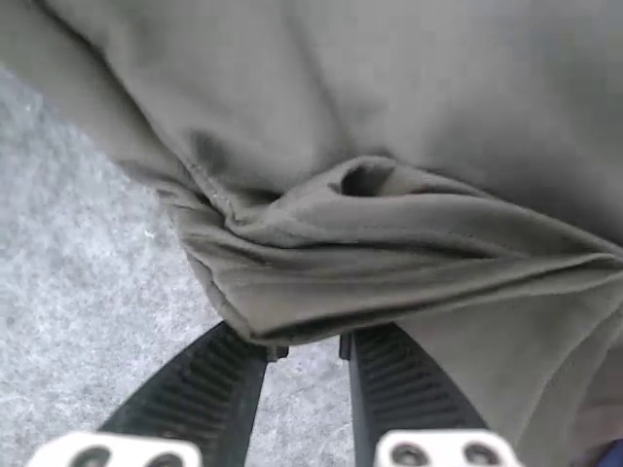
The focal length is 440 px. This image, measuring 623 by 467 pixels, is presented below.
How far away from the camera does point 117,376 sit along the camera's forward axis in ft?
0.506

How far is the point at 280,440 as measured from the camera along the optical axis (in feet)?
0.548

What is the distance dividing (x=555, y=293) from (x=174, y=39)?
0.126 m

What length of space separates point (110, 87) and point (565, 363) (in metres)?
0.157

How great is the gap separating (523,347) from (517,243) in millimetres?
36

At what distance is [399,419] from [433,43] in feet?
0.292

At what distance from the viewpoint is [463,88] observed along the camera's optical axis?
0.114 metres

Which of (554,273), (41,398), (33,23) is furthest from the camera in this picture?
(41,398)

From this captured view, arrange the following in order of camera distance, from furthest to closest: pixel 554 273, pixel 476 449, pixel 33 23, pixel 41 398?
pixel 41 398
pixel 554 273
pixel 33 23
pixel 476 449

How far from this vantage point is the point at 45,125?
124 millimetres

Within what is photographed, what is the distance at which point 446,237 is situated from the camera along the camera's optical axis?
0.412 feet

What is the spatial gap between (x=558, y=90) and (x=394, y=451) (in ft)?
0.318

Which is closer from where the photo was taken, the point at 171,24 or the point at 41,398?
the point at 171,24

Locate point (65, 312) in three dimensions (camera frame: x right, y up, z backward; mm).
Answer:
(-84, -26, -145)

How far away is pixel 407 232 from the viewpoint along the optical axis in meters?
0.124

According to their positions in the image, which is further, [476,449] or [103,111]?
[103,111]

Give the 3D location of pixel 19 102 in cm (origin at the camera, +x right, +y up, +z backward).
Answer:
(-8.3, 3.6, -12.1)

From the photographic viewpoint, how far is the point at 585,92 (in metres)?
0.114

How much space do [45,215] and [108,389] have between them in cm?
6.6

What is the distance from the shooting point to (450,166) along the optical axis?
12.3cm

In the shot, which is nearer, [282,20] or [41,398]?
[282,20]

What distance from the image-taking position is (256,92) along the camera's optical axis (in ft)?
0.377

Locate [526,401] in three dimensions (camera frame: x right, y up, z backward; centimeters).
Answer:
(6.7, -5.5, -14.4)
